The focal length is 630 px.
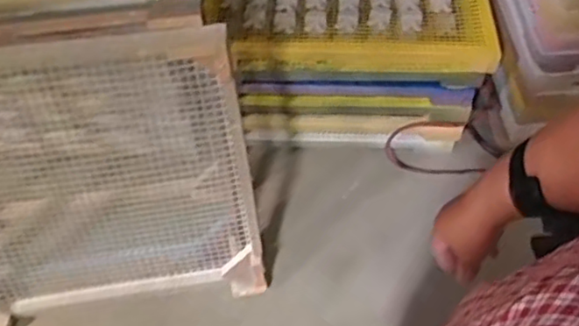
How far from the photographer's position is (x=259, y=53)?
130.0 centimetres

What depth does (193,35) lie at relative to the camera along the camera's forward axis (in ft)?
3.178

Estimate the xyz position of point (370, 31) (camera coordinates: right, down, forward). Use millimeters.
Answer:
(169, -273, 1282)

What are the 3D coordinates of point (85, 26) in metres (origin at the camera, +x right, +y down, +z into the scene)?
(-0.328, -0.222, 1.023)

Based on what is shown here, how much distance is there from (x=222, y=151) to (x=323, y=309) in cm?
40.9

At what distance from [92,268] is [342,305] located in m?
0.533

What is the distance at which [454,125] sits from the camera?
4.828 ft

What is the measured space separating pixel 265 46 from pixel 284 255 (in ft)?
1.527

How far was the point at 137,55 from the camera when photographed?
1.027m

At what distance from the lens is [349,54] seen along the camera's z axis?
129.9cm

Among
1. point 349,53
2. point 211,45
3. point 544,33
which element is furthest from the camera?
point 349,53

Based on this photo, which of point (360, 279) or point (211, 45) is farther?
point (360, 279)

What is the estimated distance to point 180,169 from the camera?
1293 mm

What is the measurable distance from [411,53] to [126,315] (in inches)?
31.70

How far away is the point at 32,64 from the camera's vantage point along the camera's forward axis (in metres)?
1.052

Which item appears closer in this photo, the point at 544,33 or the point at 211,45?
the point at 211,45

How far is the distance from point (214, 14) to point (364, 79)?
0.355m

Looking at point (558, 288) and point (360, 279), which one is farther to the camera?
point (360, 279)

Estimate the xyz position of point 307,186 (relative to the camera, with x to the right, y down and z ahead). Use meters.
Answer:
(0.045, 0.053, 1.519)

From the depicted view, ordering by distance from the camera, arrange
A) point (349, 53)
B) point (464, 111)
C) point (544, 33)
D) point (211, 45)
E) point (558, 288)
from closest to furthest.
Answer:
1. point (558, 288)
2. point (211, 45)
3. point (544, 33)
4. point (349, 53)
5. point (464, 111)

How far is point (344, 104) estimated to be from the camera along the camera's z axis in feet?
4.778

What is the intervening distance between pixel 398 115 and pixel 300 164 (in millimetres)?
266

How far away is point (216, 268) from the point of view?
1376 millimetres
